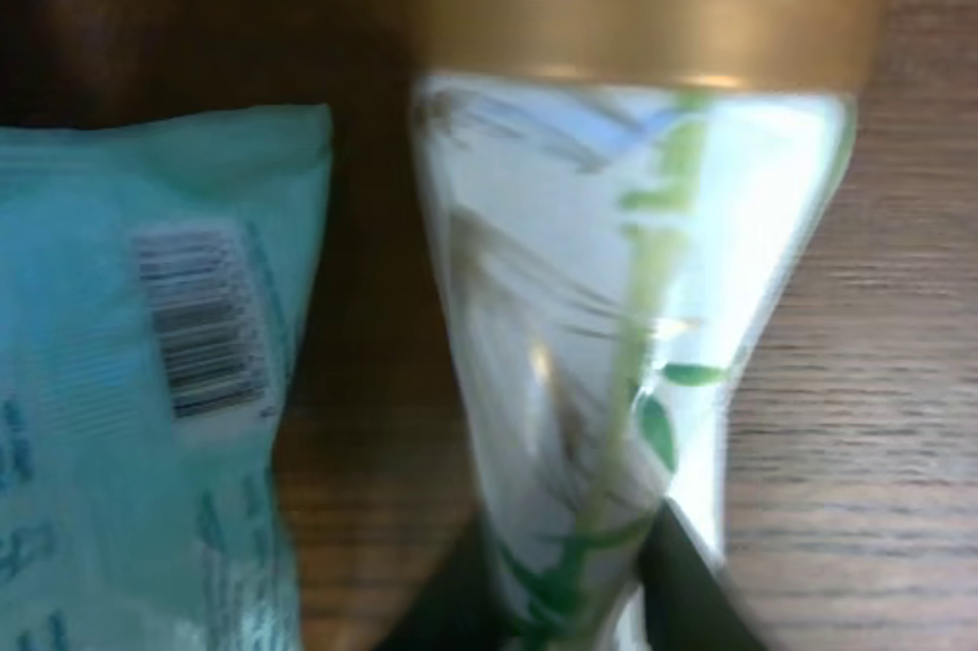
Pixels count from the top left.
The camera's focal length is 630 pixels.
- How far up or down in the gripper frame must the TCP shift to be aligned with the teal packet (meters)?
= 0.047 up
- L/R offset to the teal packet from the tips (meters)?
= 0.052 left
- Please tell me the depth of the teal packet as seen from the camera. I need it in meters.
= 0.075
